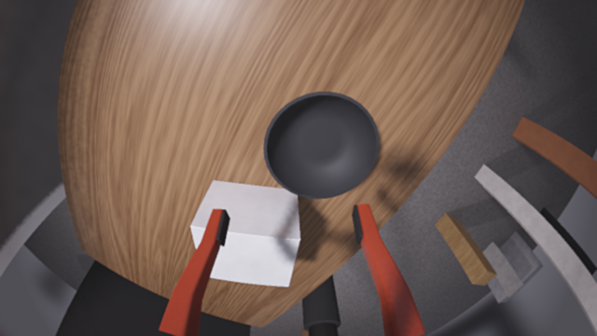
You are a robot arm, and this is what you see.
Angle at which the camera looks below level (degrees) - 61°
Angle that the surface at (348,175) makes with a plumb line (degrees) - 33°
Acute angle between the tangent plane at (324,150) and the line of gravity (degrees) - 90°
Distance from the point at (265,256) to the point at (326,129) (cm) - 13.3 cm
